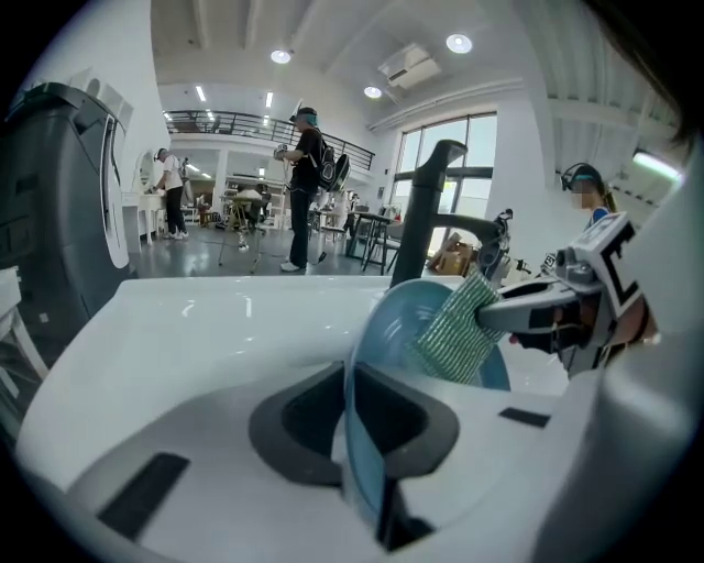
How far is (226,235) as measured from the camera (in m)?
2.66

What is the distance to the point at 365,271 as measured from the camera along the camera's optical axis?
2.05 meters

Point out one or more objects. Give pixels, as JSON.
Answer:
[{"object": "green mesh scrubber", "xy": [455, 329]}]

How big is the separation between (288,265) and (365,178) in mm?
5380

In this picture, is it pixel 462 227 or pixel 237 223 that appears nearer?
pixel 462 227

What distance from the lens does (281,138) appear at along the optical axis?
12.483 feet

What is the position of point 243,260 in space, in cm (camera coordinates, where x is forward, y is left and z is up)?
(162.7, 113.6, 23.3)

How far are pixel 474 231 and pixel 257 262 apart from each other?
1860 millimetres

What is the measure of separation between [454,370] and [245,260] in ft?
6.44

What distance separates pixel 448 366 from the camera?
15.5 cm

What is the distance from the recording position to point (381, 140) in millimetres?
4846

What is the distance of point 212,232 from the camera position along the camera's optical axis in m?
2.85

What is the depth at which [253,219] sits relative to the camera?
10.563 ft

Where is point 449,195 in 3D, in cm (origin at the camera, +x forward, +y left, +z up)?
(360.1, -263.6, 223.9)

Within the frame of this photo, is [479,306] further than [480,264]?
No

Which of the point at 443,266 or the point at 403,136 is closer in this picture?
the point at 443,266

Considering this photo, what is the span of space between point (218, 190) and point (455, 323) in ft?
18.42

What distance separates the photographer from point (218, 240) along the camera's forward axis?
7.560 ft
